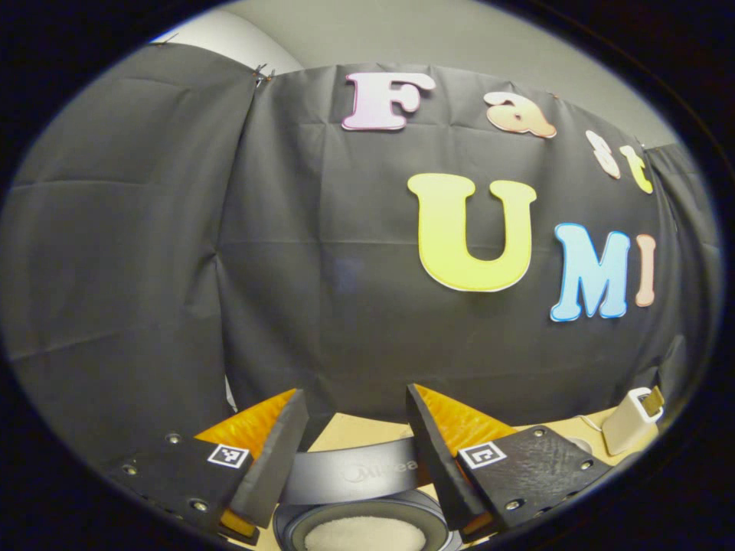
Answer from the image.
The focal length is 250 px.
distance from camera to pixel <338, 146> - 22.8 in.
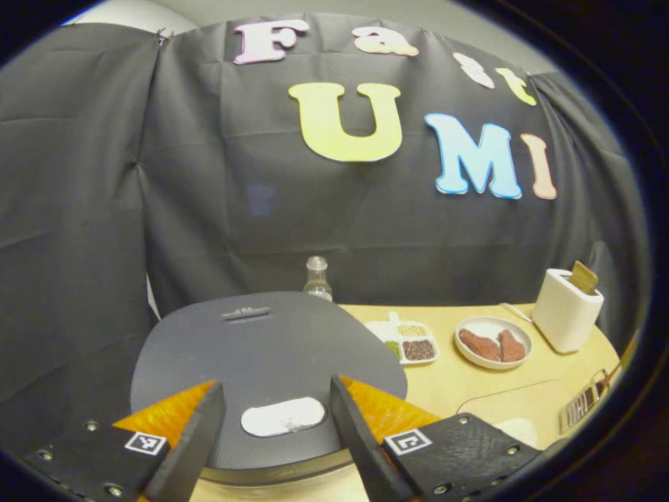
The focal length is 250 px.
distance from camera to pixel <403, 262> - 29.2 in.
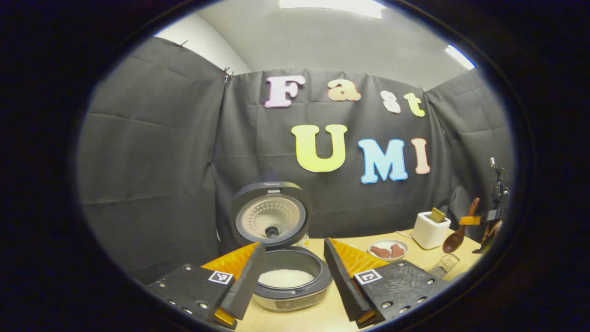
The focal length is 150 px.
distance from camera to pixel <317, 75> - 38.0 in.
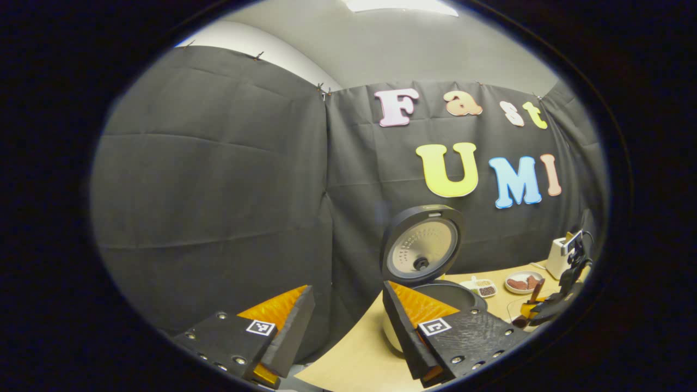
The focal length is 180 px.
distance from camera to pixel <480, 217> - 27.9 in.
